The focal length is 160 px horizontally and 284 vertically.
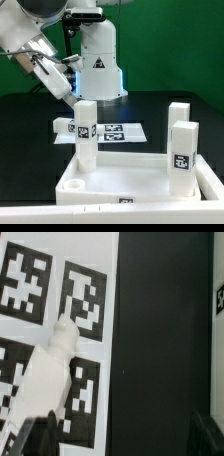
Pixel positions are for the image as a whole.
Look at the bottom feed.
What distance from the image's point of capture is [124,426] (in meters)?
0.161

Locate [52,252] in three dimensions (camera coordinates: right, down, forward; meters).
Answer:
(-0.070, -0.058, 0.181)

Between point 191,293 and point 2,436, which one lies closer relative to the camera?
point 2,436

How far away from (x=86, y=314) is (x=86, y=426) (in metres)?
0.067

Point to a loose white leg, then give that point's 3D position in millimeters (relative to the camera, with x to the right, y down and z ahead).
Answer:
(45, 382), at (-55, 18, 127)

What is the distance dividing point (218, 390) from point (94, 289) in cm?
15.7

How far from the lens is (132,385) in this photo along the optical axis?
17.0 cm

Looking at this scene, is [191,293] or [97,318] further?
[191,293]

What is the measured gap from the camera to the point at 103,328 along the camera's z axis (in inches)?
6.90

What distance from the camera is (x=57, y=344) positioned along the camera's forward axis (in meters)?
0.137

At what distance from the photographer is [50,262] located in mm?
178

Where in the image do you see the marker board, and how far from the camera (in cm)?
(85,292), 17.9 cm

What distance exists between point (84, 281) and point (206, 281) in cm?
16.1

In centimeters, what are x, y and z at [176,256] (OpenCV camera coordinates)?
(8.4, -6.4, 21.1)

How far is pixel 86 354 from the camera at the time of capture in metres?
0.167

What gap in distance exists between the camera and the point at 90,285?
0.182 metres

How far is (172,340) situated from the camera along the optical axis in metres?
0.188

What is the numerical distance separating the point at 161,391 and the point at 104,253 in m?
0.113

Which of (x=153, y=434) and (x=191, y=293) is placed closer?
(x=153, y=434)
